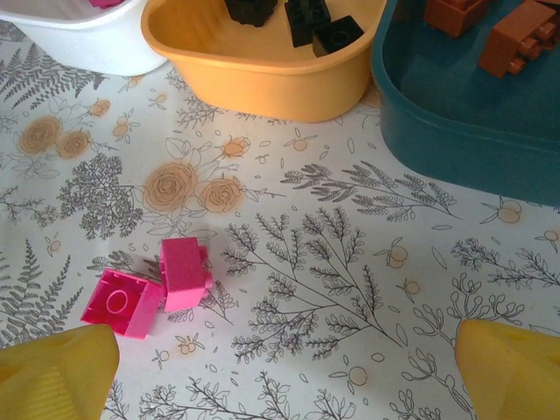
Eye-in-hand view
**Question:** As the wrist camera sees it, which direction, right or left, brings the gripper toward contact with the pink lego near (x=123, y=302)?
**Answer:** left

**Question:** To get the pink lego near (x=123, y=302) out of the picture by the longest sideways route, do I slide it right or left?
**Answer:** right

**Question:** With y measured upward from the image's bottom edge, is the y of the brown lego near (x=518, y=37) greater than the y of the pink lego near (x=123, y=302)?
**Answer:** yes

